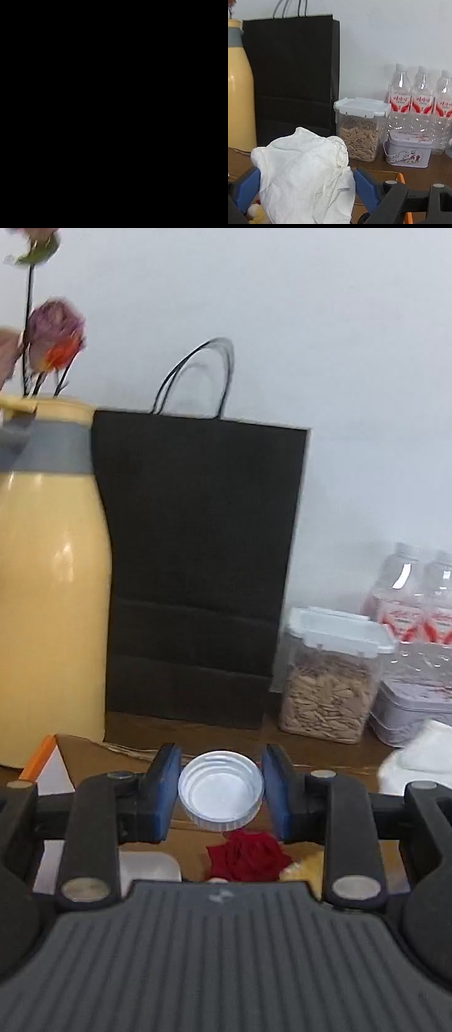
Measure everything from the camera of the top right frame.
Relative to the camera, the seed jar @ (360,128) sits at a depth of 18.9 in.
Measured from the camera, the closer of the crumpled white cloth @ (305,178) and the tin @ (408,153) is the crumpled white cloth.
Comparing how far the spot at (351,109) and the spot at (378,52) are from the camera, the nearer is the spot at (351,109).
As far as I can tell, the spot at (320,111) is 19.9 in from the camera.
The image puts the spot at (249,38) at a depth of 20.0 in.
As far as I can tell, the spot at (437,175) is 17.7 in from the camera.
The distance from the camera to the spot at (268,128) is 21.3 in.
